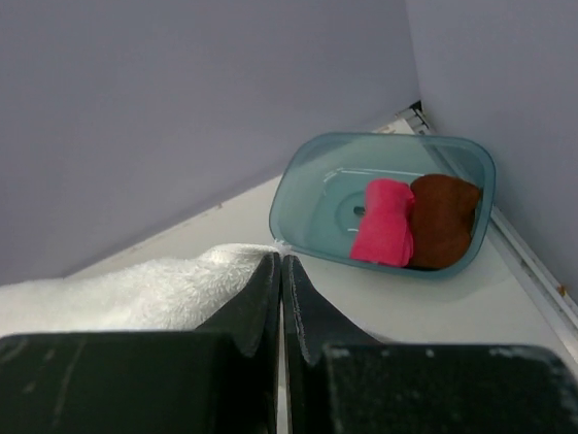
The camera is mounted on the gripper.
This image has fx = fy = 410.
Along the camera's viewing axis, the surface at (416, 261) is 607 millimeters out.
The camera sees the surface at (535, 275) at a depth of 610 millimeters.
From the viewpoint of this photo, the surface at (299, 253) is 742 millimeters away.
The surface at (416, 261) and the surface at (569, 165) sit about 232 millimeters from each other.
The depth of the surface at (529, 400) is 31 millimeters.
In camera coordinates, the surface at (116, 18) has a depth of 604 millimeters.
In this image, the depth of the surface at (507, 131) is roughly 566 millimeters.
